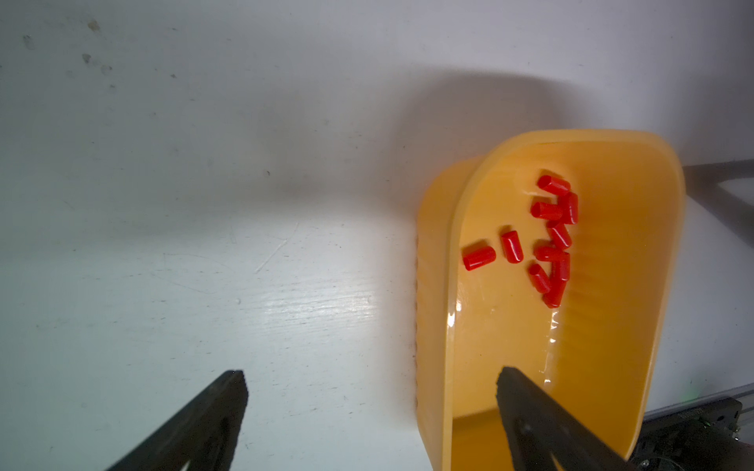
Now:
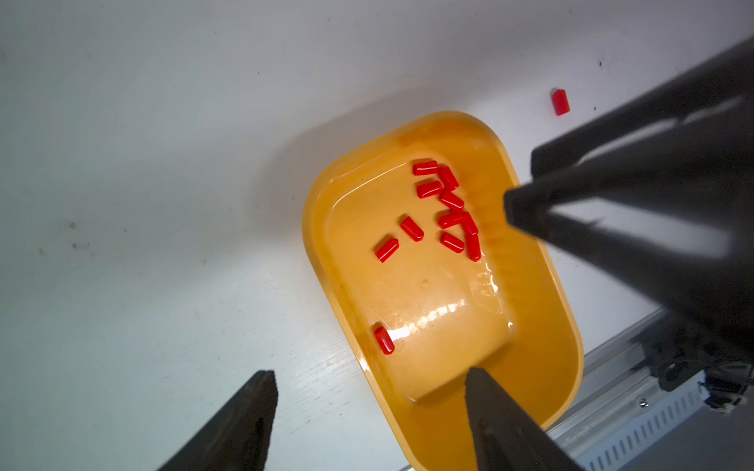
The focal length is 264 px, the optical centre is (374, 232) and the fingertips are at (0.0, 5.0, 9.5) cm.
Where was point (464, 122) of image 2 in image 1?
[655, 158]
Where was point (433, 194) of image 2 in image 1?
[547, 217]
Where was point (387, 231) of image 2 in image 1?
[485, 237]
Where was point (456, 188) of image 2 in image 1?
[573, 223]
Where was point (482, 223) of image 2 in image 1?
[577, 273]
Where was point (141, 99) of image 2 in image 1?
out of view
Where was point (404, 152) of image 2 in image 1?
[539, 155]
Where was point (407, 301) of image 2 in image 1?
[468, 321]
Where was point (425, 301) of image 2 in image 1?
[483, 328]
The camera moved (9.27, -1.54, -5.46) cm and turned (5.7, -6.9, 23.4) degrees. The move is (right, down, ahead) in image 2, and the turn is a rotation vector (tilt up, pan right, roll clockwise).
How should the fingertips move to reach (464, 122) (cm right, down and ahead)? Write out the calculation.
In image 1: (655, 158)
Lens distortion: small
Corrected for the turn = (655, 158) rotated by (-5.7, 6.9, -23.4) degrees = (660, 56)
Disparity in x = 660 - 464 = 196 px
Pixels from centre = 660 - 374 = 286 px
Depth = (focal length · move right - pixels from centre · move ahead) / disparity = (264 · 9.27 - 286 · (-5.46)) / 196 = (2447.28 - (-1561.56)) / 196 = 4008.84 / 196 = 20.5 cm
Right of the camera ≈ 7.0 cm
Down from the camera ≈ -8.0 cm
From the fingertips = (right, down, depth) - fingertips = (7.0, -8.0, 20.5) - (0.0, 5.0, 9.5) = (7.0, -13.0, 11.0) cm
Would closing now pinch that exact spot? no
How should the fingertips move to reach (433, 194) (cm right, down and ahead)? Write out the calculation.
In image 1: (547, 217)
Lens distortion: small
Corrected for the turn = (547, 217) rotated by (-5.7, 6.9, -23.4) degrees = (576, 163)
Disparity in x = 576 - 433 = 143 px
Pixels from centre = 576 - 374 = 202 px
Depth = (focal length · move right - pixels from centre · move ahead) / disparity = (264 · 9.27 - 202 · (-5.46)) / 143 = (2447.28 - (-1102.92)) / 143 = 3550.2 / 143 = 24.8 cm
Right of the camera ≈ 5.6 cm
Down from the camera ≈ -3.4 cm
From the fingertips = (right, down, depth) - fingertips = (5.6, -3.4, 24.8) - (0.0, 5.0, 9.5) = (5.6, -8.4, 15.3) cm
Would closing now pinch that exact spot? no
